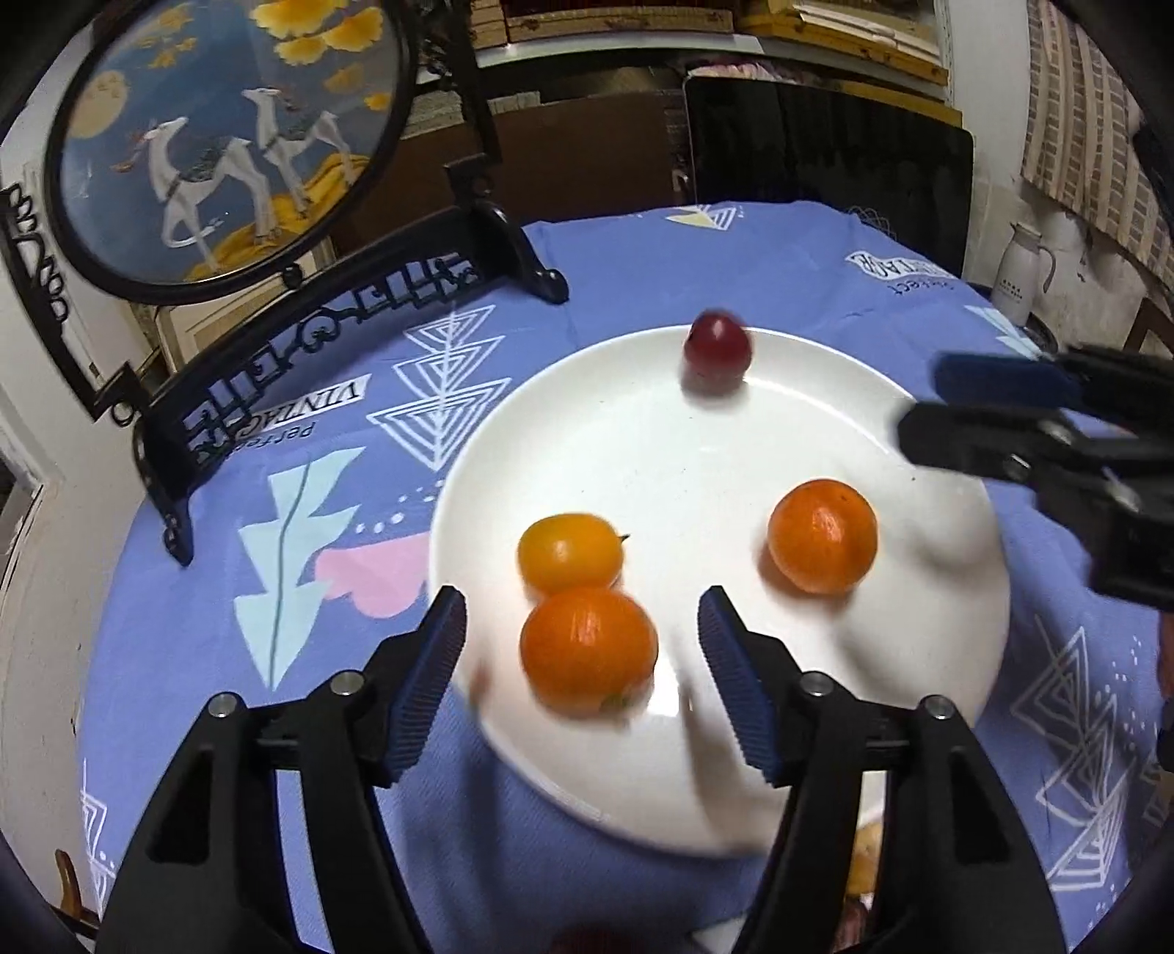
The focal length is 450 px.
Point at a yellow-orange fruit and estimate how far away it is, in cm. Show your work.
Position in the image: (571, 552)
Endpoints: (517, 561), (622, 544)
Apparent size = √((622 − 517)² + (561 − 544)²) = 106 px
True size ≈ 3.9 cm
Distance from the camera = focal length × true size ÷ apparent size = 450 × 3.9 ÷ 106 = 16.6 cm
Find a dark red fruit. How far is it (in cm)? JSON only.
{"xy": [717, 351], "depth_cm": 22.4}
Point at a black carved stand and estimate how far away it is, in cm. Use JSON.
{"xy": [331, 330], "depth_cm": 31.6}
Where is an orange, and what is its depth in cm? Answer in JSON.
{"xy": [589, 650], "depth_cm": 12.9}
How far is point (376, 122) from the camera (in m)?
0.231
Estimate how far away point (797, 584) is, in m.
0.154
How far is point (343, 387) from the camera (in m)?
0.332
